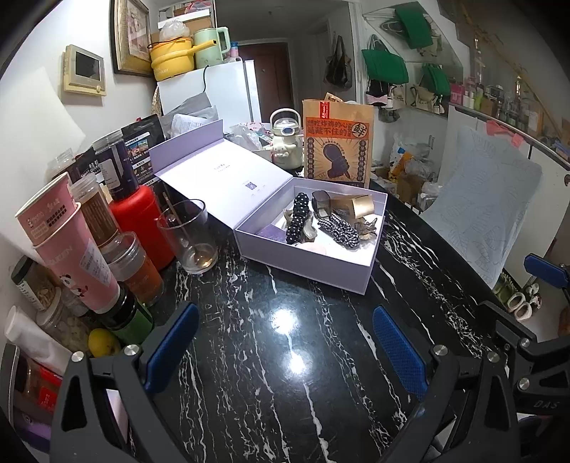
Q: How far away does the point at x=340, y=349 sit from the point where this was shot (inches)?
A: Looks like 9.5 inches.
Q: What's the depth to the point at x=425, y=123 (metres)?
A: Depth: 1.681 metres.
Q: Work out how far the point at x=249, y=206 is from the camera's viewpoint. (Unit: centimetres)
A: About 39.5 centimetres.
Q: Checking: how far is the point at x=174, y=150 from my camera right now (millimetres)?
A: About 397 millimetres from the camera.
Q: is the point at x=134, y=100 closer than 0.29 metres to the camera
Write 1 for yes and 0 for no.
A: 0
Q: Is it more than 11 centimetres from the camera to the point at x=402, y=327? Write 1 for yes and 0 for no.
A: 0
